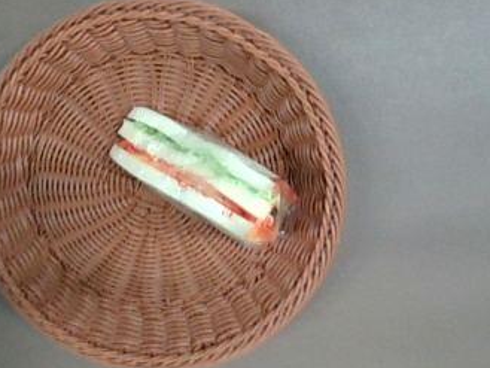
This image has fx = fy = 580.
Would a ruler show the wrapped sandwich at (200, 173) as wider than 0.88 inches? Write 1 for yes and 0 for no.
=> 1
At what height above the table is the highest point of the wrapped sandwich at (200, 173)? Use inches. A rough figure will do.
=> 5
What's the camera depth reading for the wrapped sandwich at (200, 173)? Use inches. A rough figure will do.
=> 16
